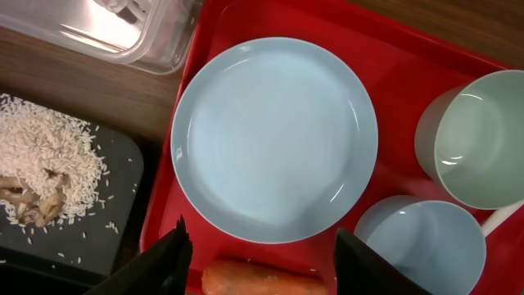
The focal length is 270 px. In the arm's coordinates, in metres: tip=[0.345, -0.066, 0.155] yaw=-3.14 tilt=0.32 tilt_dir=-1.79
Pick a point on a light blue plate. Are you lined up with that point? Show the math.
Light blue plate: pixel (275, 138)
Spot straight below the gripper: (248, 158)
Error right in the image ≈ 0.026 m
Error up in the image ≈ 0.020 m
Image right, in the arm's axes = (cos(yaw), sin(yaw)) = (cos(-3.14), sin(-3.14)) = (-1.000, -0.002)
Image up, in the arm's axes = (-sin(yaw), cos(yaw)) = (0.002, -1.000)
Move = error right × image right + error up × image up = 0.026 × (-1.000, -0.002) + 0.020 × (0.002, -1.000) = (-0.026, -0.020) m
Target = tip + move = (0.345, -0.066) + (-0.026, -0.020) = (0.319, -0.086) m
Length of the move = √((-0.026)² + (-0.020)²) = 0.033 m
Lined up (within 0.02 m)? 0.033 ≥ 0.02, so no
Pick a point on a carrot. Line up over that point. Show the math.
Carrot: pixel (232, 278)
Spot straight below the gripper: (248, 158)
Error right in the image ≈ -0.015 m
Error up in the image ≈ -0.109 m
Image right, in the arm's axes = (cos(yaw), sin(yaw)) = (cos(-3.14), sin(-3.14)) = (-1.000, -0.002)
Image up, in the arm's axes = (-sin(yaw), cos(yaw)) = (0.002, -1.000)
Move = error right × image right + error up × image up = -0.015 × (-1.000, -0.002) + (-0.109) × (0.002, -1.000) = (0.015, 0.109) m
Target = tip + move = (0.345, -0.066) + (0.015, 0.109) = (0.360, 0.043) m
Length of the move = √(0.015² + 0.109²) = 0.110 m
Lined up to begin with (within 0.02 m)? 0.110 ≥ 0.02, so no
